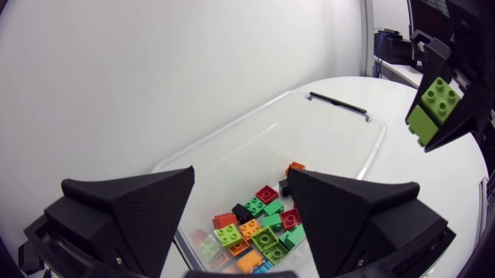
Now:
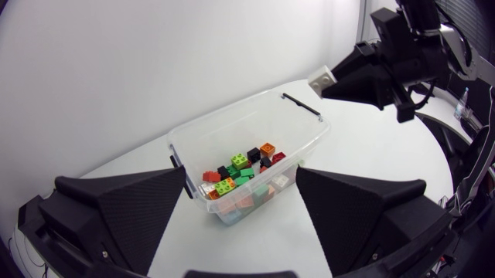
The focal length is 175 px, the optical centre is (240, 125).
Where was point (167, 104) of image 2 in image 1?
[161, 128]
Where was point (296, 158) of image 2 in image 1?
hidden
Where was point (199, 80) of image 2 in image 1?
[197, 94]
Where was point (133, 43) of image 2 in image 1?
[110, 56]
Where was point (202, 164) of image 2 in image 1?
[211, 205]
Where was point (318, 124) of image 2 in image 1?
[367, 126]
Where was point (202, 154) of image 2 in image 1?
[209, 192]
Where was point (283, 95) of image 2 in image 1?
[310, 95]
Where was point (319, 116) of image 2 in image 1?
[365, 115]
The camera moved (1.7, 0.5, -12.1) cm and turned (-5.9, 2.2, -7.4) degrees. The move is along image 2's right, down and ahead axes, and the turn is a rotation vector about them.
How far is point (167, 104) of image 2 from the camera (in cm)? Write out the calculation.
Match in image 1: (161, 128)
Lens distortion: too large to triangulate
Depth by eye ≈ 55.7 cm
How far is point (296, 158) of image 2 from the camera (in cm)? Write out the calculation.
Match in image 1: hidden, so can't triangulate
Depth by eye ≈ 26.9 cm
